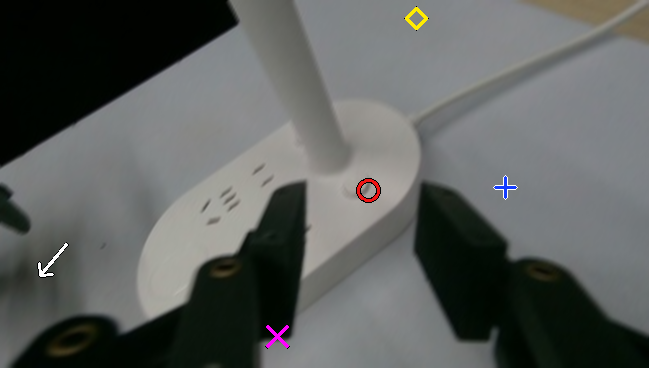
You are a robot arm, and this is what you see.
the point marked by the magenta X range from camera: 76 millimeters.
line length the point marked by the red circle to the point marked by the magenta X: 120 millimeters.
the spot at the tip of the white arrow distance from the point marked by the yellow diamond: 369 millimeters.
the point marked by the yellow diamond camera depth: 313 millimeters.
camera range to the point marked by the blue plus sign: 199 millimeters.
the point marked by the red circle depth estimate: 188 millimeters.
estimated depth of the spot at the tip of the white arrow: 268 millimeters.
